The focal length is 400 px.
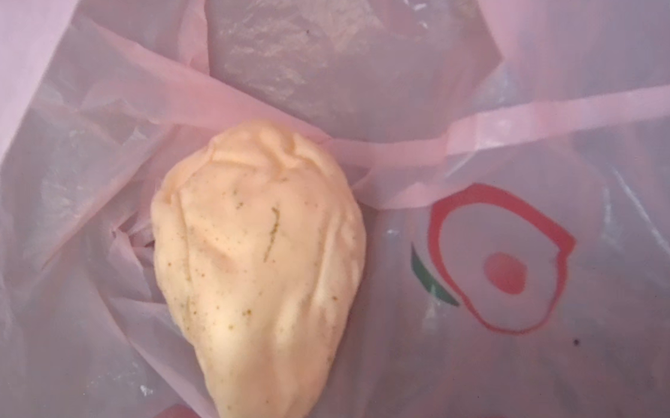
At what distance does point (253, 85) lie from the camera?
7.41 inches

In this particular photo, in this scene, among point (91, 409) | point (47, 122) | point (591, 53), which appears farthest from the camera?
point (47, 122)

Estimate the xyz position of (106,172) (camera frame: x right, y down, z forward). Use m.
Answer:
(-0.110, -0.017, 0.179)

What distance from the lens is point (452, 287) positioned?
0.15 m

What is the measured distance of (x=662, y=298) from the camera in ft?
0.47

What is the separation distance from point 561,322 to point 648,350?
22 mm

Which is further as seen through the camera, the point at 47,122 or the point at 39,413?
the point at 47,122

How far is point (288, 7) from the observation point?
7.89 inches

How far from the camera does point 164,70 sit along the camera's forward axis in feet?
0.65

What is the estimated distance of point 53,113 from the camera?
7.83 inches

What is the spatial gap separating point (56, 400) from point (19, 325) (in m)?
0.04

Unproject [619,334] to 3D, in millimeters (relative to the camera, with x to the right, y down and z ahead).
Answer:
(85, 37, 142)

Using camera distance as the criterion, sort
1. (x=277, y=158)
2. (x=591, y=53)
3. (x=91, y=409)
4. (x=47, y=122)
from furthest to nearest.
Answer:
(x=47, y=122), (x=591, y=53), (x=91, y=409), (x=277, y=158)

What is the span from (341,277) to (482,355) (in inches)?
2.41

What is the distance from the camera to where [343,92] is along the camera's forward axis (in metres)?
0.18

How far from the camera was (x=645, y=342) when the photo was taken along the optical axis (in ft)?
0.46

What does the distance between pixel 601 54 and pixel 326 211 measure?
12.2cm

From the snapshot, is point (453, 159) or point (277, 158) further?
point (453, 159)

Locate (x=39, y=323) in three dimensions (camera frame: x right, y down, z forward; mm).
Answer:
(-136, 49, 161)

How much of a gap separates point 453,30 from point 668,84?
0.237 feet

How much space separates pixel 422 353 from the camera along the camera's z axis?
0.14 metres

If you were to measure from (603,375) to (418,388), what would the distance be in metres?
0.05

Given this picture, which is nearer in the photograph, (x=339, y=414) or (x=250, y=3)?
(x=339, y=414)
